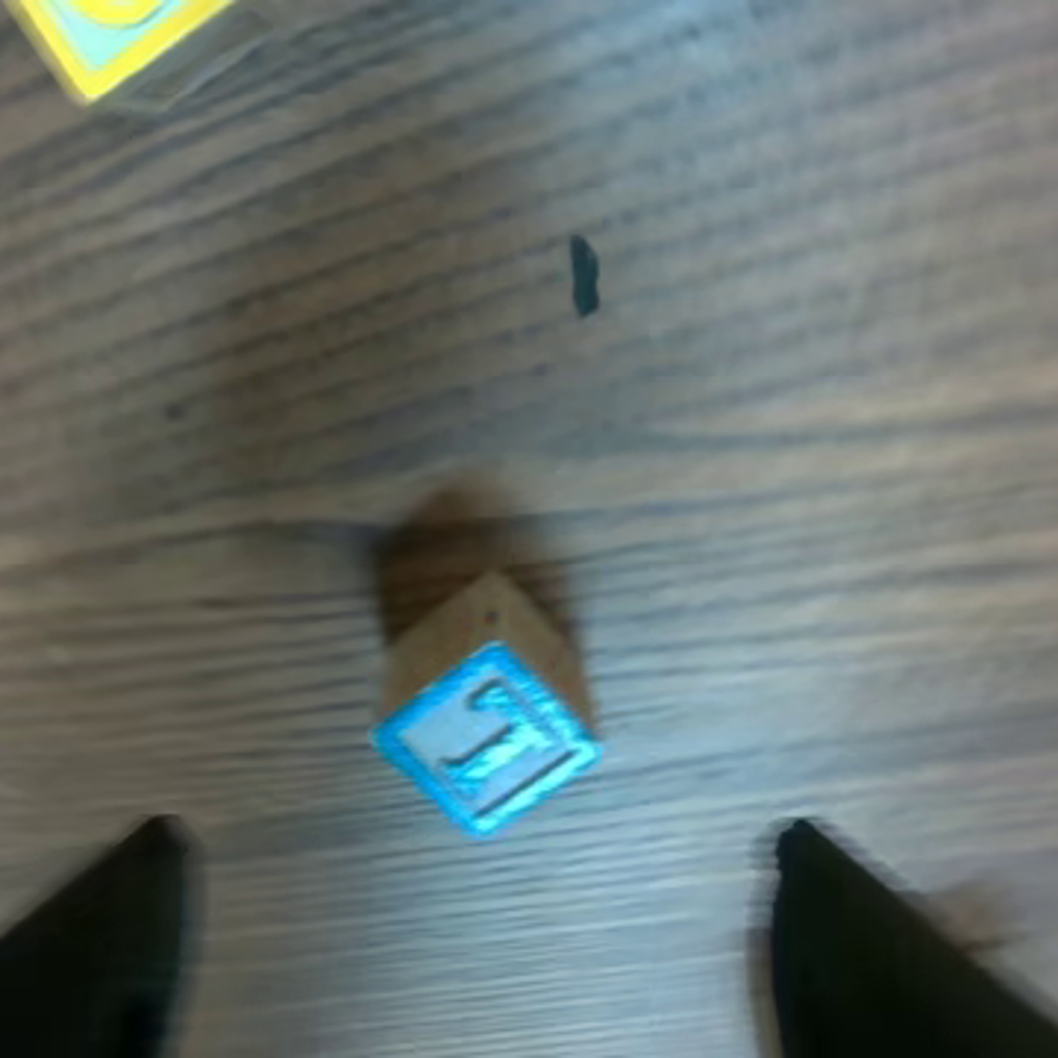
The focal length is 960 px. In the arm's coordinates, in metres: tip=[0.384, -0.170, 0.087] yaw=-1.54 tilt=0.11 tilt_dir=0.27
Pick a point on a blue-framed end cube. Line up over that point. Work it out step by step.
Blue-framed end cube: pixel (492, 745)
Going straight down, the gripper lands at: (474, 542)
Gap right in the image ≈ 0.004 m
Gap up in the image ≈ -0.025 m
Image right, in the arm's axes = (cos(yaw), sin(yaw)) = (cos(-1.54), sin(-1.54)) = (0.031, -1.000)
Image up, in the arm's axes = (-sin(yaw), cos(yaw)) = (1.000, 0.031)
Move = gap right × image right + gap up × image up = 0.004 × (0.031, -1.000) + (-0.025) × (1.000, 0.031) = (-0.025, -0.005) m
Target = tip + move = (0.384, -0.170) + (-0.025, -0.005) = (0.359, -0.175) m
Distance to move = √((-0.025)² + (-0.005)²) = 0.025 m
Lined up before the move (within 0.02 m)? 0.025 ≥ 0.02, so no
